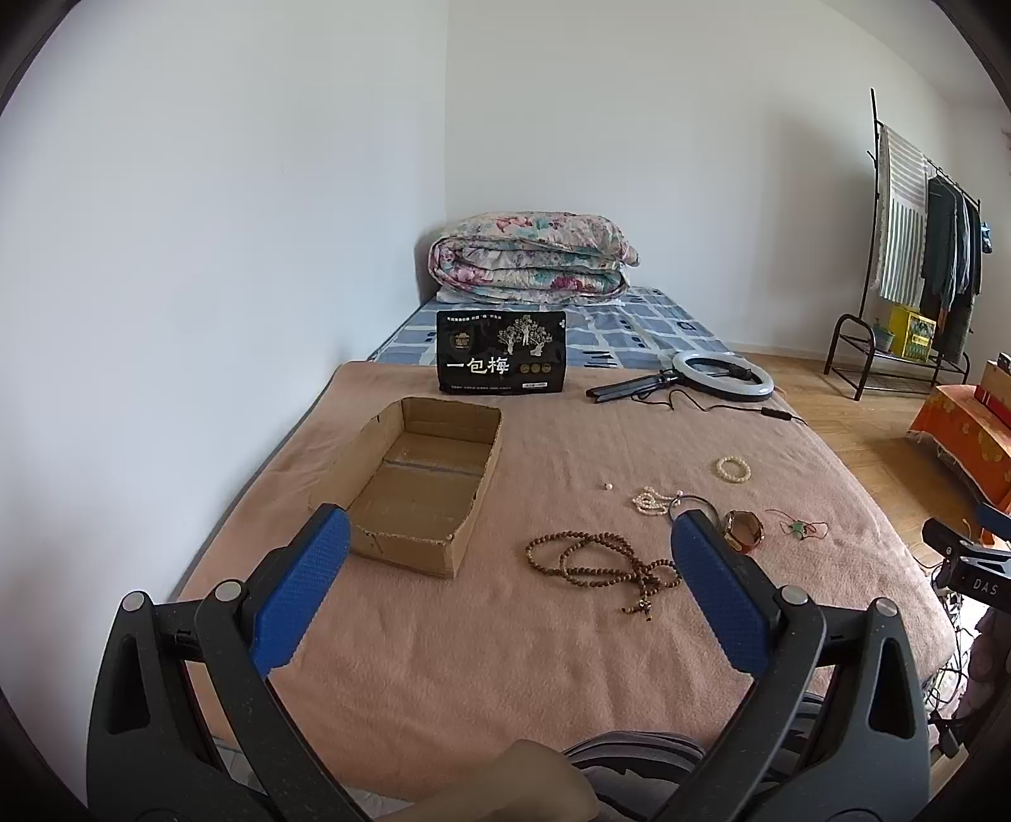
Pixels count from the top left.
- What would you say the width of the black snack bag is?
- 15.0 cm.
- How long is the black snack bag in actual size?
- 23.5 cm.
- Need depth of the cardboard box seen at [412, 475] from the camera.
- 50.7 cm.
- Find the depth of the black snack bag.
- 70.0 cm.
